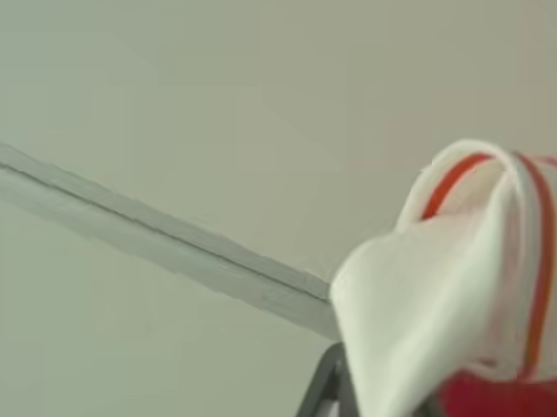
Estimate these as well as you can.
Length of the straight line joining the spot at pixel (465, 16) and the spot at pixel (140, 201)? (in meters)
About 0.300 meters apart.
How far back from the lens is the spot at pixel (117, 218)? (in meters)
The depth is 0.581 meters.
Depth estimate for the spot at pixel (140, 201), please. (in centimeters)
About 57.5 centimeters.
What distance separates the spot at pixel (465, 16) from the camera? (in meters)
About 0.441 meters.
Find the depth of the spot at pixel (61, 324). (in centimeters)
The camera is 67.4 centimeters from the spot at pixel (61, 324).
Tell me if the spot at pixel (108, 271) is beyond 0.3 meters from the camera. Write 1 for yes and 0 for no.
1
